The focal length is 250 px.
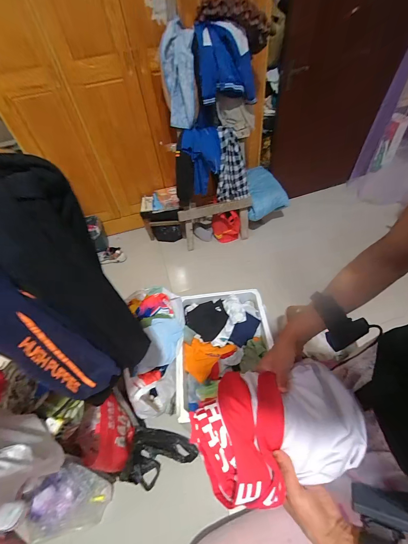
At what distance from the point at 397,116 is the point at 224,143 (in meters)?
1.705

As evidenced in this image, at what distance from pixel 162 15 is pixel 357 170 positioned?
6.109 ft

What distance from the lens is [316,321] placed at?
45.6cm

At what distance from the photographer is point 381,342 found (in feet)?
1.575

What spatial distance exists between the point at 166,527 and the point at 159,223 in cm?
160.3

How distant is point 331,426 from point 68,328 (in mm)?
495

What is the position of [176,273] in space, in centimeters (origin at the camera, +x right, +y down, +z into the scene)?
(-21.6, 1.4, 192.6)

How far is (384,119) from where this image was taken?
2020 millimetres

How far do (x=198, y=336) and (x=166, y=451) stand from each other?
0.489m

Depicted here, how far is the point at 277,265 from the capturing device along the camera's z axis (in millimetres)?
2099

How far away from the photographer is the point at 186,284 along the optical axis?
1.964 m

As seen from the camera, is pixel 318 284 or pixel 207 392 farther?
pixel 318 284

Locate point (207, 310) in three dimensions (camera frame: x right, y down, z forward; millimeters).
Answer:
(19, 194, 1248)

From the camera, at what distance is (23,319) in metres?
0.416

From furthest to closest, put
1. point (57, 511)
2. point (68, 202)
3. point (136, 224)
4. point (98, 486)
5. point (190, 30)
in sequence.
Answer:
1. point (136, 224)
2. point (190, 30)
3. point (98, 486)
4. point (57, 511)
5. point (68, 202)

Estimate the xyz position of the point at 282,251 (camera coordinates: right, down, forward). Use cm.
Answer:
(66.6, -17.2, 209.5)

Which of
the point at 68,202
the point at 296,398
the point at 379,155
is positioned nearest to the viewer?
the point at 296,398

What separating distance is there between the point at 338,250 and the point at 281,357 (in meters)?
1.992

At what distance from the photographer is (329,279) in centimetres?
210.1

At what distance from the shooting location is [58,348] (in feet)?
1.637

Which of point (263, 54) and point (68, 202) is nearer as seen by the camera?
point (68, 202)

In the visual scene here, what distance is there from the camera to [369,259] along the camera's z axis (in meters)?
0.399

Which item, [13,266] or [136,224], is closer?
[13,266]
